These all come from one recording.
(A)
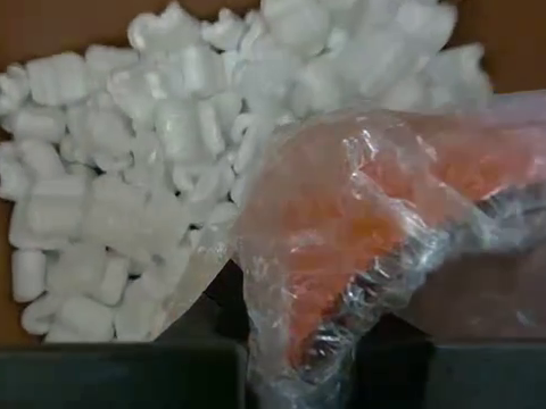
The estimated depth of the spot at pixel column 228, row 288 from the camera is 3 in.
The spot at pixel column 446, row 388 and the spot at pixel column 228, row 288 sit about 2 in from each other.
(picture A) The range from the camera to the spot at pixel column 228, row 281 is 3 in.
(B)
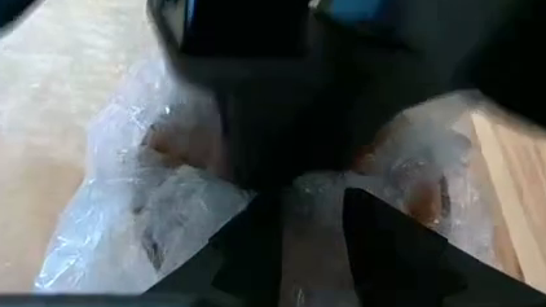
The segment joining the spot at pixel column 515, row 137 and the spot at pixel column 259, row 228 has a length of 11 in.
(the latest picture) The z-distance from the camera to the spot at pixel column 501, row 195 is 10 in.
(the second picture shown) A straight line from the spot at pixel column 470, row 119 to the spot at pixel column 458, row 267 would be 10 in long.
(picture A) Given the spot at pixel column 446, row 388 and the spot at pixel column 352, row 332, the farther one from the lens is the spot at pixel column 352, row 332.
